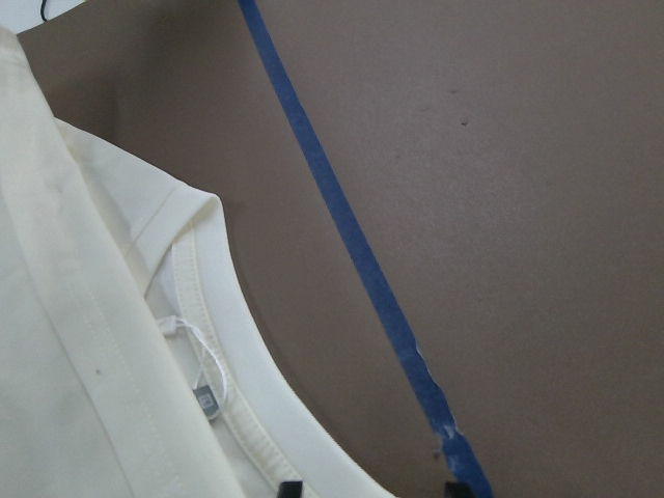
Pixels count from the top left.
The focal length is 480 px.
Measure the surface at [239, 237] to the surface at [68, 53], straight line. approx. 195 millimeters
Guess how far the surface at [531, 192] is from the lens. approx. 216 millimeters
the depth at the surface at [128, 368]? approx. 199 millimeters
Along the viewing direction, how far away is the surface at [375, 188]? approx. 231 millimeters
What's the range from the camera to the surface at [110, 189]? approx. 258 millimeters
